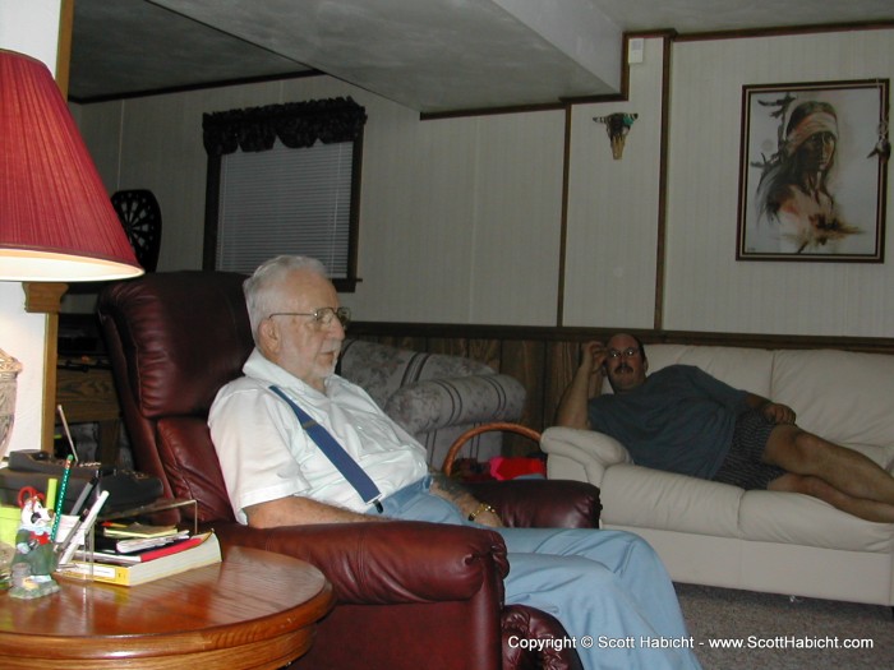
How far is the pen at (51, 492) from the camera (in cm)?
135.9
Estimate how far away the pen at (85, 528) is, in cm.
135.6
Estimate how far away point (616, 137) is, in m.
4.879
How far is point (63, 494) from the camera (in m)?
1.349
